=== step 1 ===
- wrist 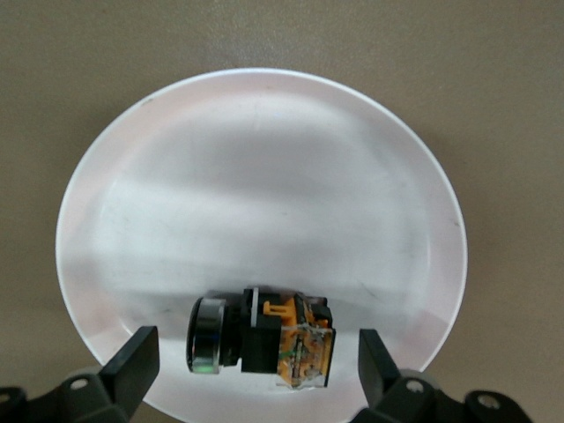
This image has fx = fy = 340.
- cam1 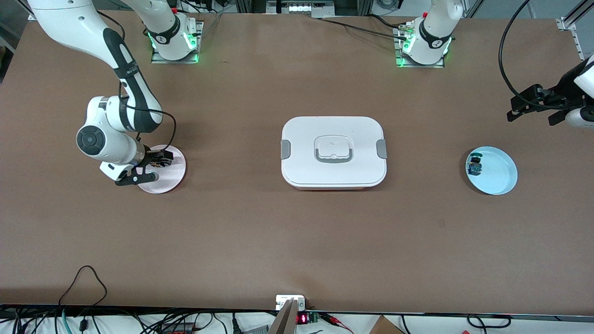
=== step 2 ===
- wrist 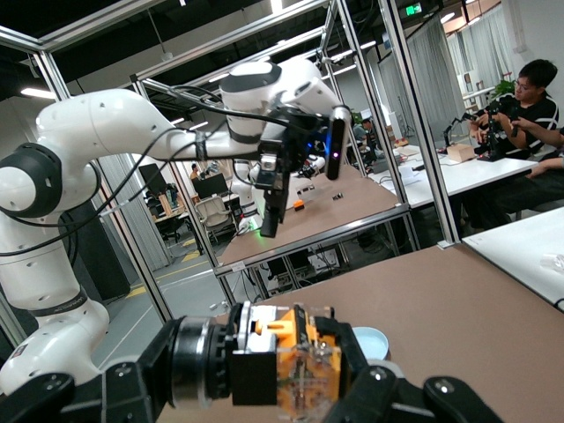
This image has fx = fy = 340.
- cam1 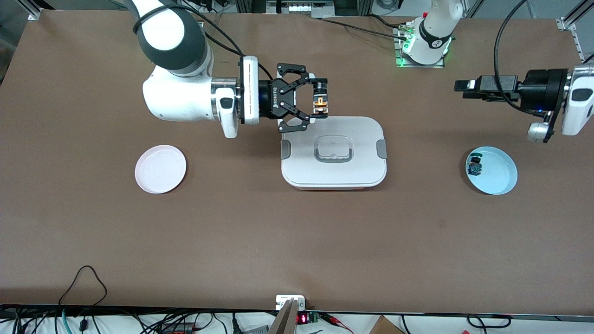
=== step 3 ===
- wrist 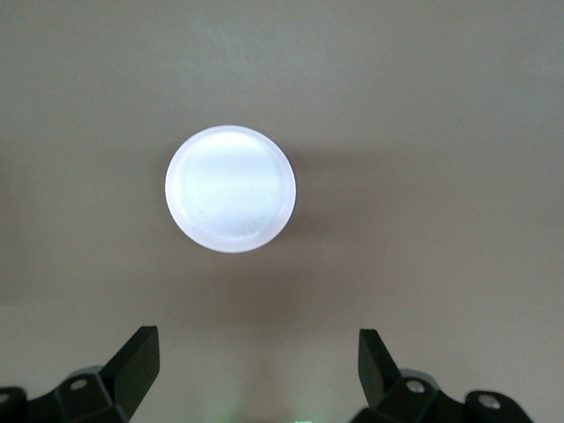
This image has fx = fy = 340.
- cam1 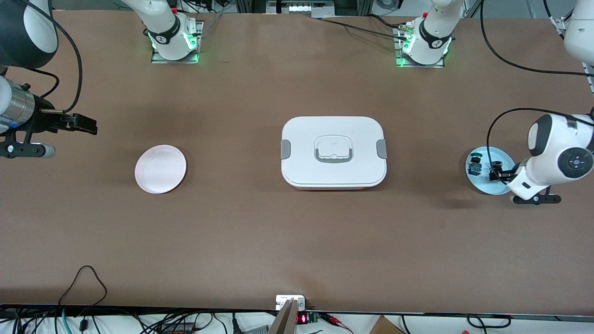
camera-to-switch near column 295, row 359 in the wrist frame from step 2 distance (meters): 0.12
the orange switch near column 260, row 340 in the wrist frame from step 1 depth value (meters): 0.15
